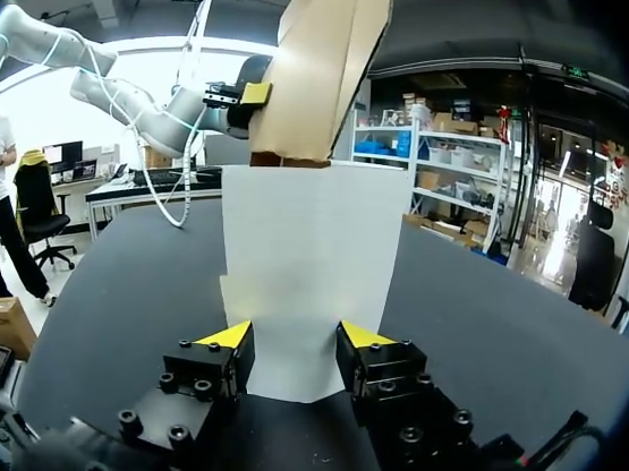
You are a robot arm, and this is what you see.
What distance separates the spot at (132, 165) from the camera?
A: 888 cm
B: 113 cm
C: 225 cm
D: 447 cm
C

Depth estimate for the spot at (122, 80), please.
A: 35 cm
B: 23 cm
A

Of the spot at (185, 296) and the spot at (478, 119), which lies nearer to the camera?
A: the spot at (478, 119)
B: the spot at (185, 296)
B

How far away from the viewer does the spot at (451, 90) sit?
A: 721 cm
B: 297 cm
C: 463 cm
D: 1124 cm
B

